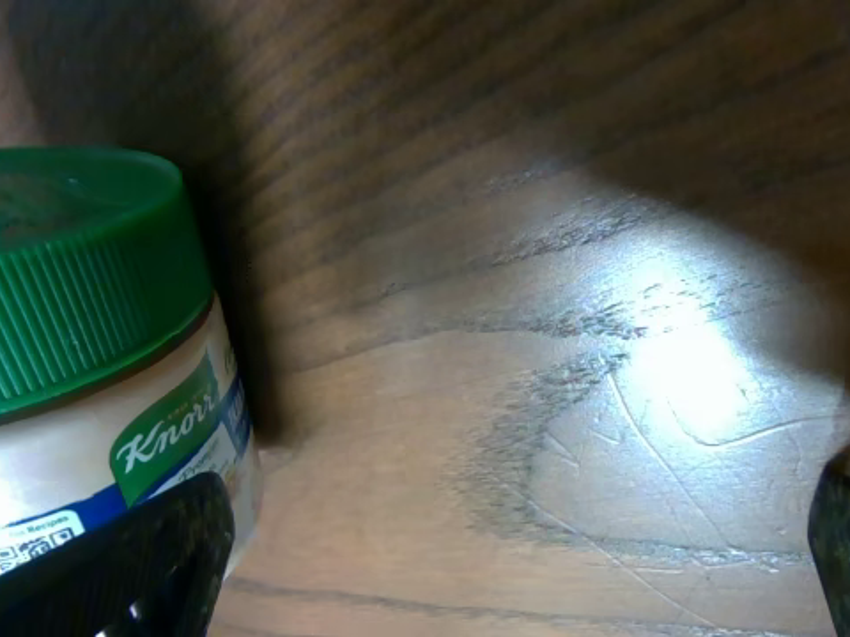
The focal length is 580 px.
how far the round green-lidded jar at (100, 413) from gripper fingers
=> Roughly 2.6 in.
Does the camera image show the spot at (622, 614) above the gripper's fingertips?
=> No.
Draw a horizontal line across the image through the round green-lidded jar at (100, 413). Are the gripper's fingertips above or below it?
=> Below.
